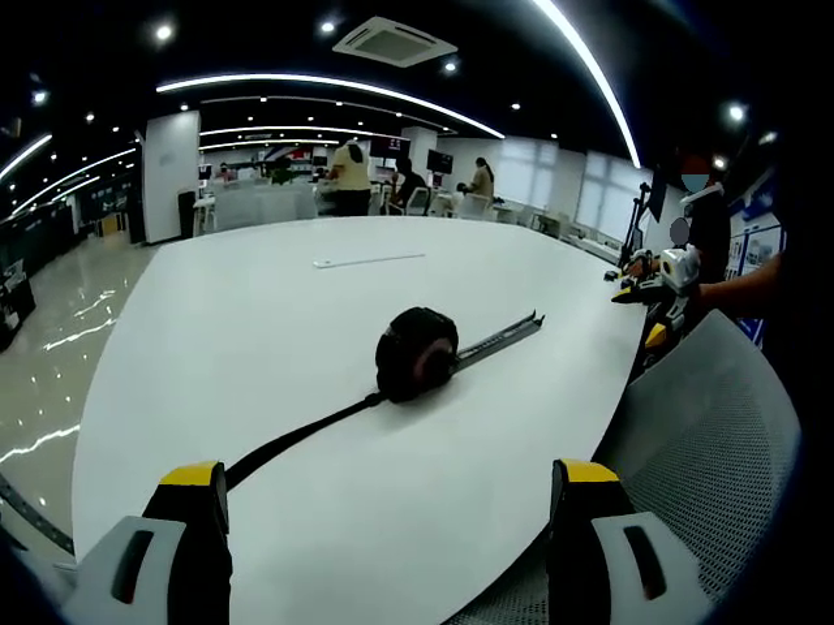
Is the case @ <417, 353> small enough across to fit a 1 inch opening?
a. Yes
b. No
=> b
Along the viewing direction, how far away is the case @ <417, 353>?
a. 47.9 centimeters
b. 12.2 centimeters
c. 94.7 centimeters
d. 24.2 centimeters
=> d
